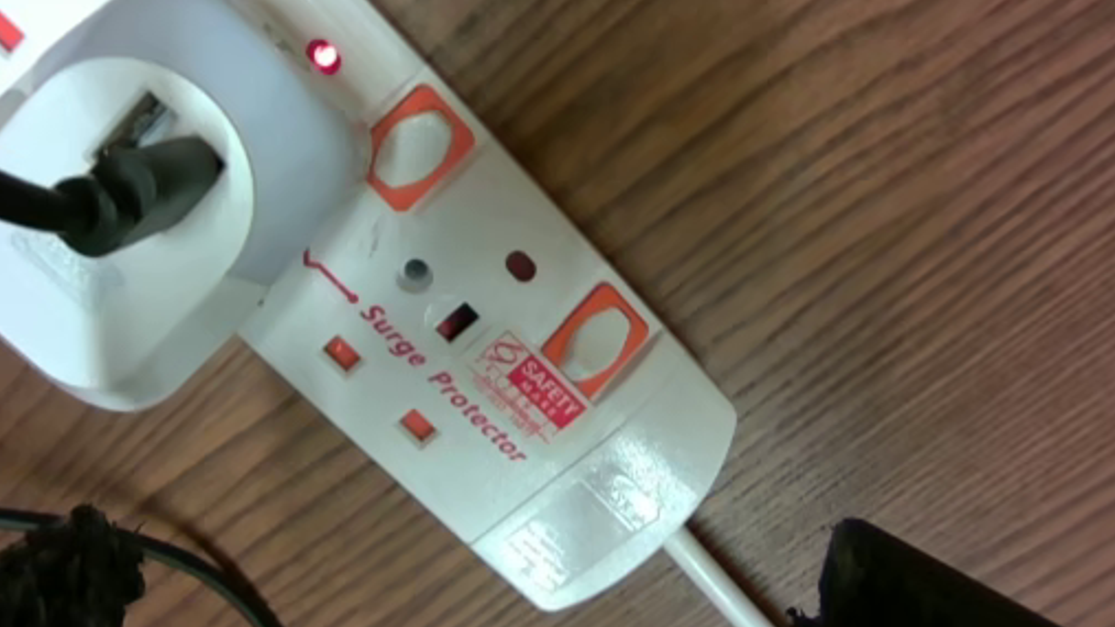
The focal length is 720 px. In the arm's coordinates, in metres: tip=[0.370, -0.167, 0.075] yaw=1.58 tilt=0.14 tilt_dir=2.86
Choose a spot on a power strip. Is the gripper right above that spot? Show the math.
Power strip: at (454, 326)
Where the gripper would land: (470, 381)
Offset right in the image ≈ -0.003 m
Offset up in the image ≈ 0.012 m
Image right, in the arm's axes = (cos(yaw), sin(yaw)) = (cos(1.58), sin(1.58)) = (-0.009, 1.000)
Image up, in the arm's axes = (-sin(yaw), cos(yaw)) = (-1.000, -0.009)
Move = offset right * image right + offset up * image up = -0.003 * (-0.009, 1.000) + 0.012 * (-1.000, -0.009) = (-0.012, -0.003) m
New position = tip + move = (0.370, -0.167) + (-0.012, -0.003) = (0.358, -0.170) m
Distance to move = sqrt((-0.012)^2 + (-0.003)^2) = 0.012 m
Lined up (within 0.02 m)? 0.012 < 0.02, so yes
